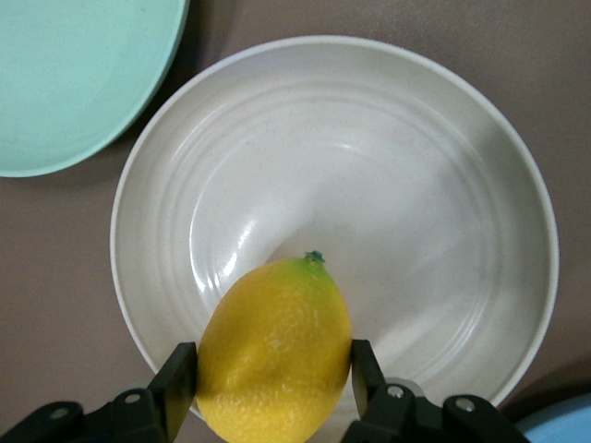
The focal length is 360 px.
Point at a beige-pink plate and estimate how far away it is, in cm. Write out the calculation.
Position in the image: (416, 184)
Endpoints: (117, 189), (556, 239)
Size in the image = sqrt((556 - 117)^2 + (239 - 189)^2) = 442 px
True size: about 18.4 cm
Distance = focal length * true size / size in the image = 360 * 18.4 / 442 = 15.0 cm
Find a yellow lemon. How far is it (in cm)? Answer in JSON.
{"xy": [278, 355], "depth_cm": 12.2}
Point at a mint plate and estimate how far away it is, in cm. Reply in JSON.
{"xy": [75, 73], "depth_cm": 18.0}
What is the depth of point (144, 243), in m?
0.177
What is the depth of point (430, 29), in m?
0.151
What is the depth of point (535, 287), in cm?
14.2
